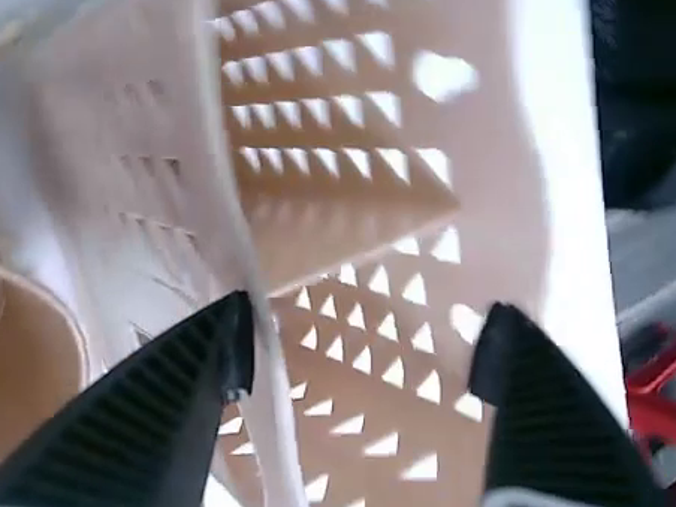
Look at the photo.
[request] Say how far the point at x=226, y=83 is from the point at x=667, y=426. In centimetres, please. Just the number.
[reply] 157.8
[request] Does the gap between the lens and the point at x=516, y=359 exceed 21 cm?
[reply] nope
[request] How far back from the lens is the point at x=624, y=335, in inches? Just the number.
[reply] 68.0
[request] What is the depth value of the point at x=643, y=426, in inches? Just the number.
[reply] 63.4
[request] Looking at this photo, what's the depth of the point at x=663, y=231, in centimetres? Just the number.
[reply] 172.4
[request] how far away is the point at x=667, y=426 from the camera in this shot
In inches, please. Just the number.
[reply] 61.4
